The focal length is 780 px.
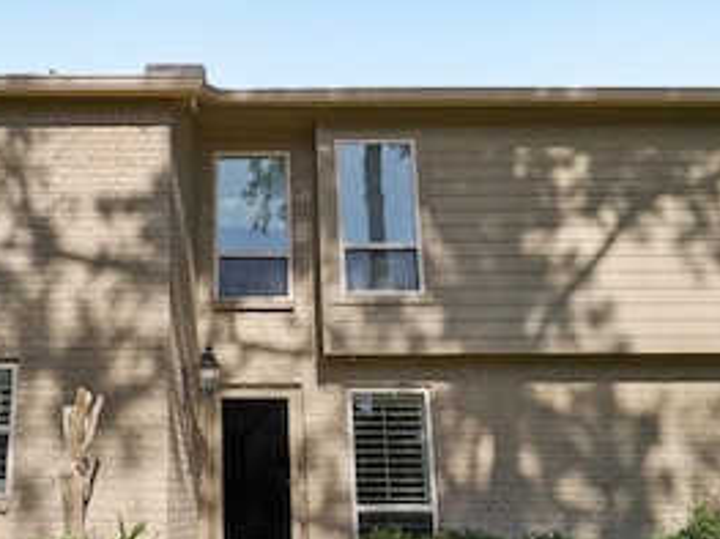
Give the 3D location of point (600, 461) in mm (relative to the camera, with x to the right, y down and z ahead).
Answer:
(2659, 2240, 9854)

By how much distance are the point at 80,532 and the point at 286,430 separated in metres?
3.88

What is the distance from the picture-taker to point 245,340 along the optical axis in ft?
31.1

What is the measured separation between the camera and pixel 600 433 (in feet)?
32.6

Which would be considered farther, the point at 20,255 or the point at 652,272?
the point at 652,272

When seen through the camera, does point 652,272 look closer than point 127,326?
No

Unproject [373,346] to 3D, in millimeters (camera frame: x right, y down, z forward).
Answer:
(97, 906, 9347)

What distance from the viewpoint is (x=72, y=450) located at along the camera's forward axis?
6104mm

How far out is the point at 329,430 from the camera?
9.38 meters

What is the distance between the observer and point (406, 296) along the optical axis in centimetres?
960

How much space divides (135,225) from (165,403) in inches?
76.7

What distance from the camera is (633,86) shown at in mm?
10392

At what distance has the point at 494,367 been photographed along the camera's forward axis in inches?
388

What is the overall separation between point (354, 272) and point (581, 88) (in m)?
3.48

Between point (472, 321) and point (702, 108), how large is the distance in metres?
3.96

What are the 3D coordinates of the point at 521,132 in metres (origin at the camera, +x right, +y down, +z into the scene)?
(1.88, -1.67, 10.49)

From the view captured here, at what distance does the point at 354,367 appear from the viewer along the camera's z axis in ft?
31.4

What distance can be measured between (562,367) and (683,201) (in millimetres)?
2518

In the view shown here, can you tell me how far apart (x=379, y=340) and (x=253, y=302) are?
1573 mm

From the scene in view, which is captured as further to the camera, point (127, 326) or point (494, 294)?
point (494, 294)

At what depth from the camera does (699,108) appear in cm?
1083
